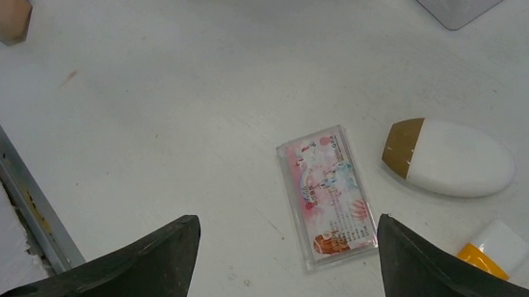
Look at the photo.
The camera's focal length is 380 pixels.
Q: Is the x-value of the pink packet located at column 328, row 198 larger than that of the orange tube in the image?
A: no
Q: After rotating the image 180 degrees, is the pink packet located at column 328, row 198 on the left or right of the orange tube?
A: right
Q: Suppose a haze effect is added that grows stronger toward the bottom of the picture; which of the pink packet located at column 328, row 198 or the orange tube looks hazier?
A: the orange tube
